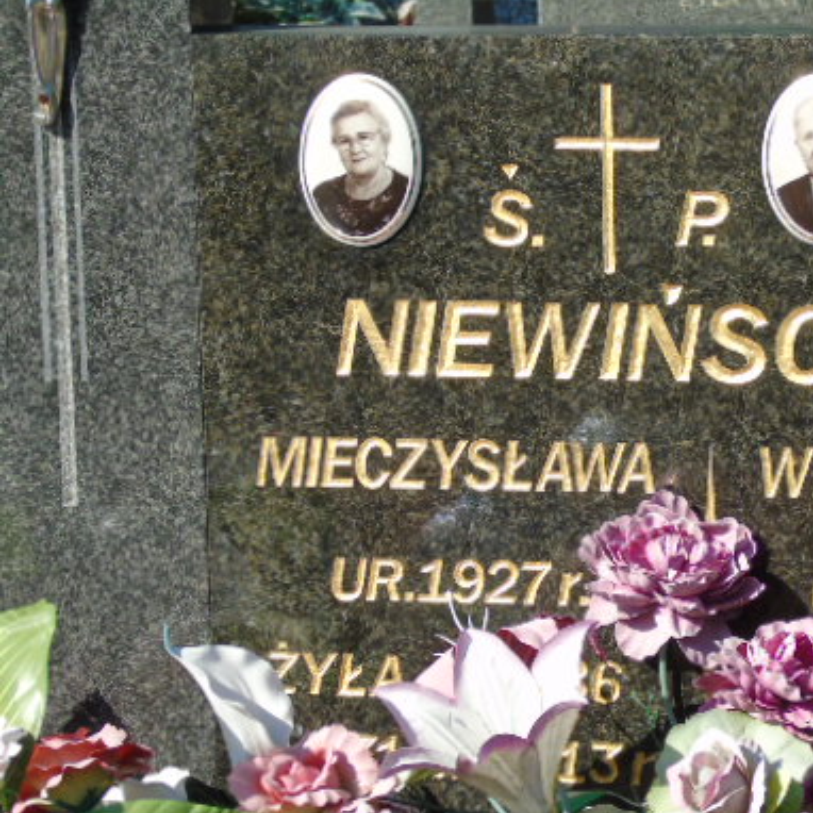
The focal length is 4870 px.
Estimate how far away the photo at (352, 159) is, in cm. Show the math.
Opposite edges: (360, 73), (360, 247)
Actual span ≈ 11.9 cm
Span in pixels = 247 − 73 = 174 px
Depth = focal length × actual span / span in pixels = 4870 × 11.9 / 174 = 333.1 cm
